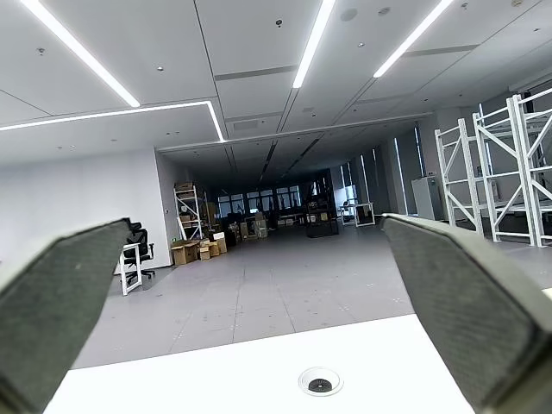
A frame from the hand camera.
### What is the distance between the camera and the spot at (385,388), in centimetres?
33.9

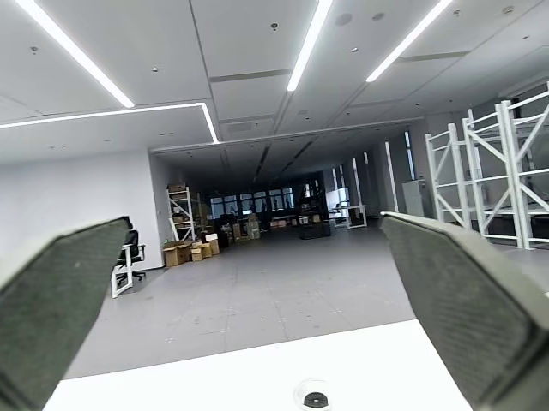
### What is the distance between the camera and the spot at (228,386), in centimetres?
38.9

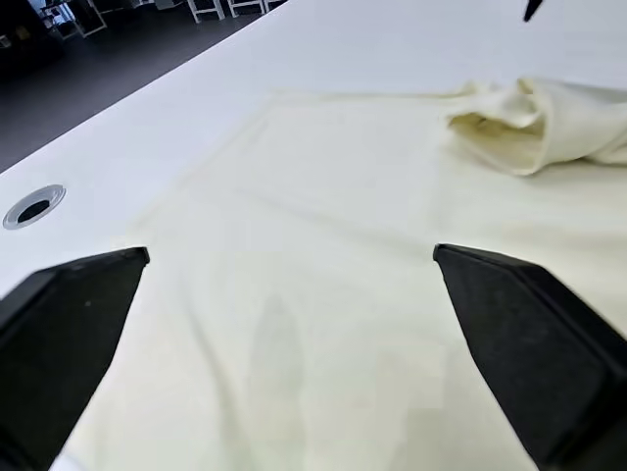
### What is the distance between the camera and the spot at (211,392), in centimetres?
14.8

